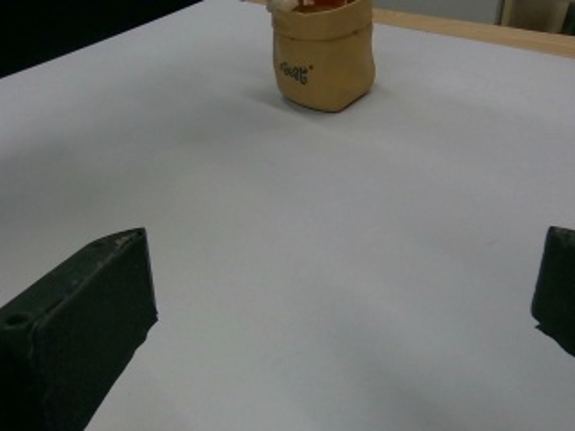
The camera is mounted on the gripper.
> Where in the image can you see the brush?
Not in the image.
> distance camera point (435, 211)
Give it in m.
Roughly 0.214 meters.
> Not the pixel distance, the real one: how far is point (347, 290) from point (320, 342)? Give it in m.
Roughly 0.030 meters.
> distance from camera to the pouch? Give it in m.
Roughly 0.281 meters.
